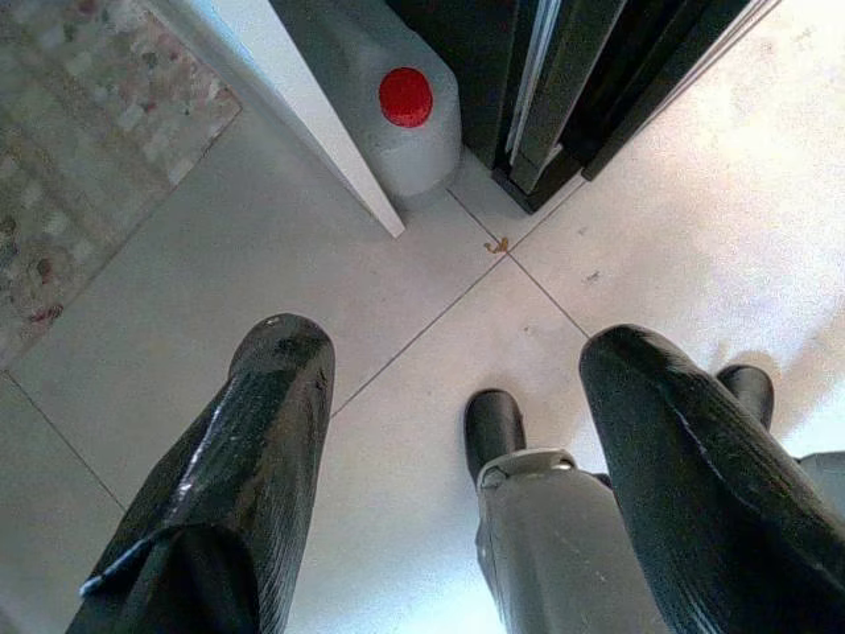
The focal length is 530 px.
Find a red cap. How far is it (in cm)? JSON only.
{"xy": [405, 98], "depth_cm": 44.3}
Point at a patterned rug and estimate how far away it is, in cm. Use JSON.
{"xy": [112, 111], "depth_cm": 71.1}
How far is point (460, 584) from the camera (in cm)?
64.4
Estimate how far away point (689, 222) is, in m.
0.63
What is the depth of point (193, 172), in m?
0.70
